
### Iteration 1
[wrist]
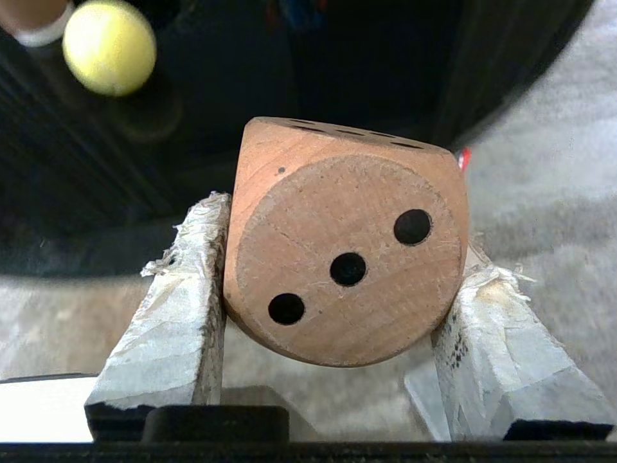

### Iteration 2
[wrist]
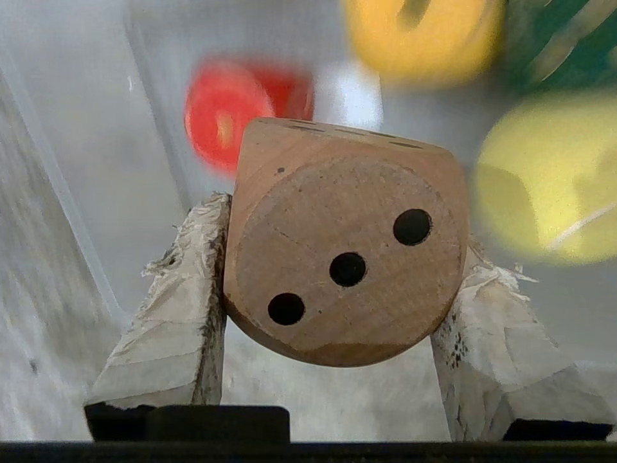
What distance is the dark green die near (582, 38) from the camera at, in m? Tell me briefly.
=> That's 0.124 meters.
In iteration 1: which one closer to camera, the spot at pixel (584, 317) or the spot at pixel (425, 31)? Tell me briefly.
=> The spot at pixel (425, 31) is closer.
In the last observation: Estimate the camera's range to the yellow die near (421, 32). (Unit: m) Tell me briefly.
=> Roughly 0.138 meters.
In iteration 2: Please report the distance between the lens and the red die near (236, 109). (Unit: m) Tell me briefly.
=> 0.178 meters.
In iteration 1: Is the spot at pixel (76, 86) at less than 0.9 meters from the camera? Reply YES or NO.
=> YES.
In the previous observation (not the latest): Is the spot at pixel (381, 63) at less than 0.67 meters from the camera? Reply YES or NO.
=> YES.
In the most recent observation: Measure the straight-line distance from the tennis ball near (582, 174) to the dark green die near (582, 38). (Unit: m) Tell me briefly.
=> ~0.040 meters
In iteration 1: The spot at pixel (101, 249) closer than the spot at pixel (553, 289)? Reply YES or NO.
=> YES.
